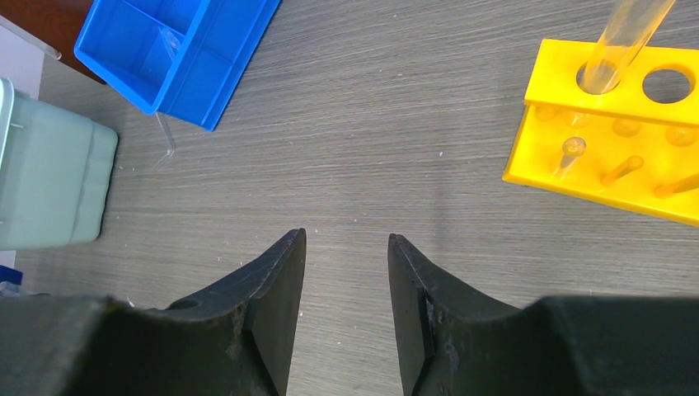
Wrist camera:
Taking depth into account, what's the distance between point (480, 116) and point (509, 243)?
11.3 centimetres
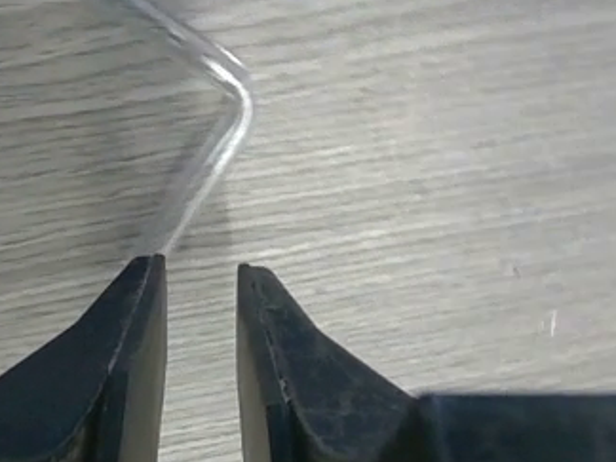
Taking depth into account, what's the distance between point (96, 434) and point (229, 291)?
10.2 centimetres
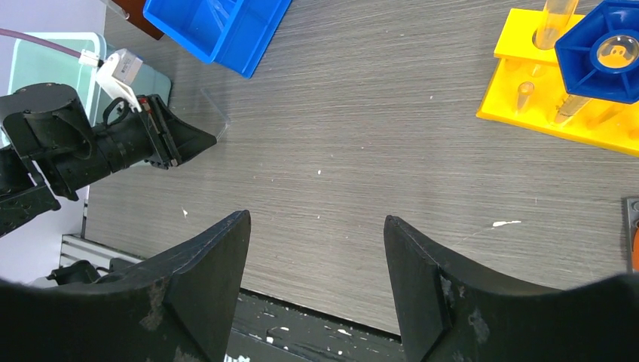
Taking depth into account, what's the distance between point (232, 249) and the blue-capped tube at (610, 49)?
21.5 centimetres
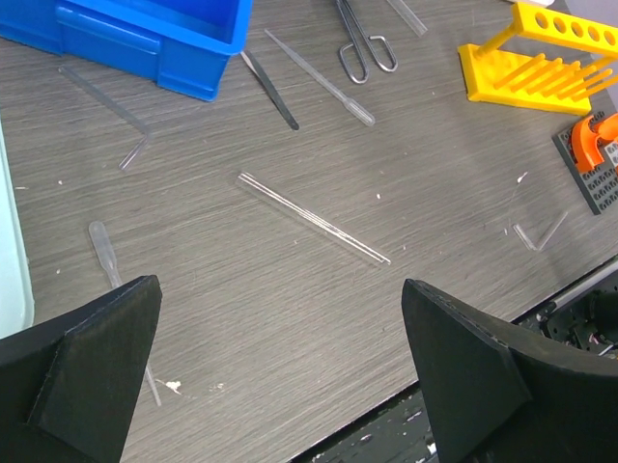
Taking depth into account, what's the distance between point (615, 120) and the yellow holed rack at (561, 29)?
20.2 centimetres
